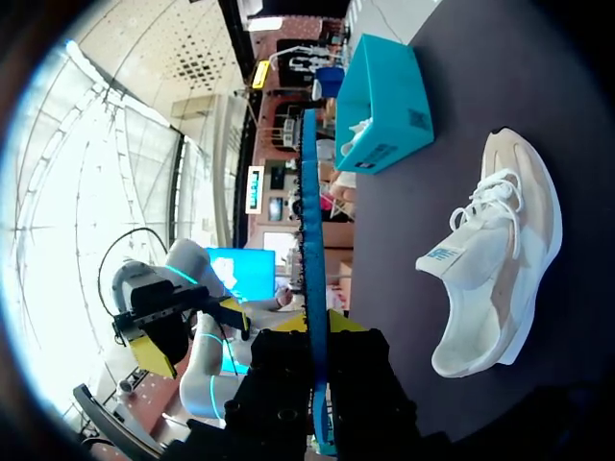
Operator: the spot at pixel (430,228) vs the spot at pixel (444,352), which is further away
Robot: spot at pixel (430,228)
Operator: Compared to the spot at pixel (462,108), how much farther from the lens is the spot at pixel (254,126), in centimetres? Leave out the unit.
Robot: 628.5
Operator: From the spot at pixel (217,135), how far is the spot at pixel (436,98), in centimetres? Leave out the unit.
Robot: 682.6
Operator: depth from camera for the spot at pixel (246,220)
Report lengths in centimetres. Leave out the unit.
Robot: 684.5
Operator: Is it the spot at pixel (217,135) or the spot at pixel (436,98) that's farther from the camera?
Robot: spot at pixel (217,135)
